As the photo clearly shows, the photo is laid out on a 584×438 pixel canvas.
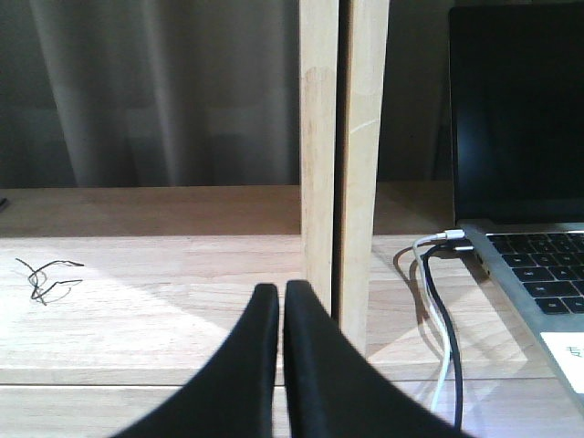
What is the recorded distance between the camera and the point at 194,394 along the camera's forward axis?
2.73 inches

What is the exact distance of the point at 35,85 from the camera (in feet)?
2.084

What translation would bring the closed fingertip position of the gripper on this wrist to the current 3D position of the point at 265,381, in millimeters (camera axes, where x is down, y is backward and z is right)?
(0, 46, -3)

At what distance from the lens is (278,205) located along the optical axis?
1.739ft

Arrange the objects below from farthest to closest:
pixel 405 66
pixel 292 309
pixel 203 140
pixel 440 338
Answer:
pixel 203 140 → pixel 405 66 → pixel 440 338 → pixel 292 309

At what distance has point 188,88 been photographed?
0.612m

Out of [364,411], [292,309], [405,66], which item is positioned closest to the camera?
[364,411]

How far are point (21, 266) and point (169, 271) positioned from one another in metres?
0.141

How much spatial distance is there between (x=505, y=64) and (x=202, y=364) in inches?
15.89

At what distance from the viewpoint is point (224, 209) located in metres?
0.523

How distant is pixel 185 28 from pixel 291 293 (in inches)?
21.24

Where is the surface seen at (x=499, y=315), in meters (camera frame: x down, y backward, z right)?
(0.089, -0.352, 0.167)

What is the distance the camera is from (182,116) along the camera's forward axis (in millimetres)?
627

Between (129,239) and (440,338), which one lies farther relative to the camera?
(129,239)

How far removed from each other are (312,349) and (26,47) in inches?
26.44

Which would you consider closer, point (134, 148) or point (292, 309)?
point (292, 309)

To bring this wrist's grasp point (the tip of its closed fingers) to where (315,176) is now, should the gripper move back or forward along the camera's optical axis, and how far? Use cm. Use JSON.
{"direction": "forward", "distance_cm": 12.9}

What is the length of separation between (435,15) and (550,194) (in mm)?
250

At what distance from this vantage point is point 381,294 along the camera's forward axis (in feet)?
1.246

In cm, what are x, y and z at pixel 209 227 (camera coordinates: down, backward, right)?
(3.0, -48.4, -7.8)

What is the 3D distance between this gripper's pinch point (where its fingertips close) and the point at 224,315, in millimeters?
250

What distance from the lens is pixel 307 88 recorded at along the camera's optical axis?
0.232m

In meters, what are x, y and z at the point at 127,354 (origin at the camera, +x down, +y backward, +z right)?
(0.110, -0.325, -0.110)

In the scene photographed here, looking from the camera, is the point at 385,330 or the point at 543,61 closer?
the point at 385,330

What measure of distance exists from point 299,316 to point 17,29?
0.663 metres

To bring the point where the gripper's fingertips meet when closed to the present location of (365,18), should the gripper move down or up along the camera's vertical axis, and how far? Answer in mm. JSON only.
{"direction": "up", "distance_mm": 117}

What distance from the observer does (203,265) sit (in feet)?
1.378
